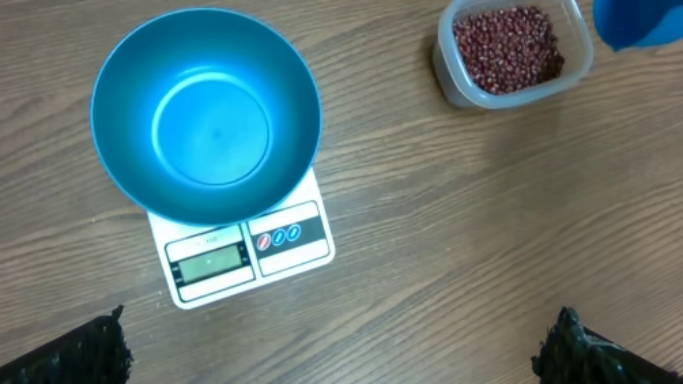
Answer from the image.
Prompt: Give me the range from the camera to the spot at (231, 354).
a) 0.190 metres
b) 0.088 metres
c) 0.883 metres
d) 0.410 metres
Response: d

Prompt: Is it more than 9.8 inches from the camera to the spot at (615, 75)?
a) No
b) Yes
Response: b

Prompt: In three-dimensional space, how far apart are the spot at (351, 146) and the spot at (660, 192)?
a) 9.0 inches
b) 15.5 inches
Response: b

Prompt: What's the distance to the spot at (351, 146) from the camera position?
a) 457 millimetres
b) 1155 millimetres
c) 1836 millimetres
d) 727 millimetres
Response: a

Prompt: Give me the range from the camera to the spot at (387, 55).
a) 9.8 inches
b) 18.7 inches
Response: b

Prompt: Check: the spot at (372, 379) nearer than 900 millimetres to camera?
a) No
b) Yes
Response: b

